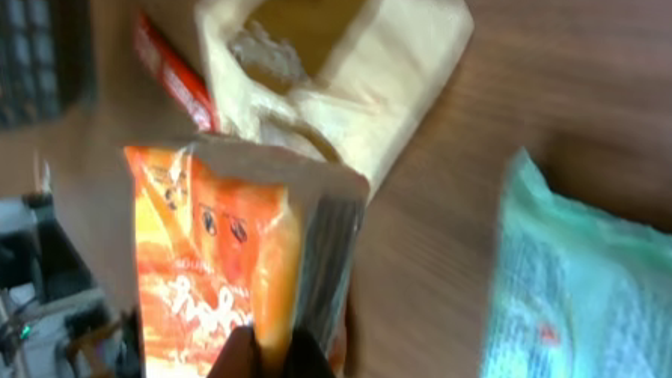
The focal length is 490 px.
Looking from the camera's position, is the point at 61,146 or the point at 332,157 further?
the point at 61,146

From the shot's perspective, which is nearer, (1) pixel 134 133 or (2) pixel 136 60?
(2) pixel 136 60

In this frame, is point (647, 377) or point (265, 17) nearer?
point (647, 377)

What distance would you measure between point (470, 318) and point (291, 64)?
0.425 ft

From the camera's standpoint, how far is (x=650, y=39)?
0.465 feet

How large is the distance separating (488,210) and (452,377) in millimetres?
80

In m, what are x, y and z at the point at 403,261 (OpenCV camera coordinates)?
(0.029, 0.032, 0.227)

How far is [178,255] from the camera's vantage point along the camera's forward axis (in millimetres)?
111

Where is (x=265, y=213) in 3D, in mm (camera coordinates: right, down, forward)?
(-13, 4, 86)

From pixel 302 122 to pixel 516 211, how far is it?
0.303 feet

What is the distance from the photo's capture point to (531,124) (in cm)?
17.1

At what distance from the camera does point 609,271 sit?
133mm

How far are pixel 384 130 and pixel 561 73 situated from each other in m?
0.06

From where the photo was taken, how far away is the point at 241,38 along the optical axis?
0.751 ft

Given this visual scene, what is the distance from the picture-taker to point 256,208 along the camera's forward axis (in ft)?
0.29

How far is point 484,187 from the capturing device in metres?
0.19

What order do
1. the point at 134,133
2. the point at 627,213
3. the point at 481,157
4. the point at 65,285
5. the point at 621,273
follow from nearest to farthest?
the point at 621,273
the point at 627,213
the point at 481,157
the point at 134,133
the point at 65,285

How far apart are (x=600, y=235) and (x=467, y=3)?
0.09 metres

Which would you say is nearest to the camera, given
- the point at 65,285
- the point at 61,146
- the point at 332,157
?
the point at 332,157

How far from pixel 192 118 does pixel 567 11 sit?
242mm

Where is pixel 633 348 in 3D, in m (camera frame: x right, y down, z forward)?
(0.076, 0.041, 0.136)

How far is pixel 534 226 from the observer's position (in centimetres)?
14.9

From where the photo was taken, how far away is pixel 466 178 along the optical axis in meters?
0.19
